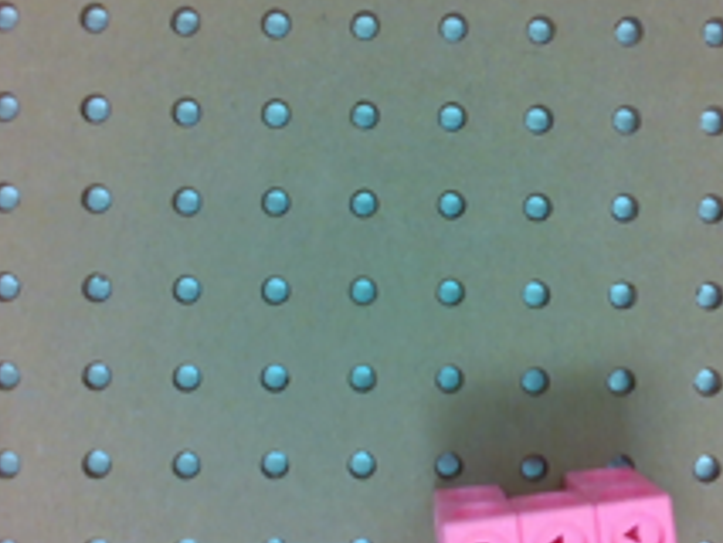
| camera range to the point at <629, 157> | 30 cm |
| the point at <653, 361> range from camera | 30 cm |
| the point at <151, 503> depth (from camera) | 30 cm |
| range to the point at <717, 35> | 30 cm |
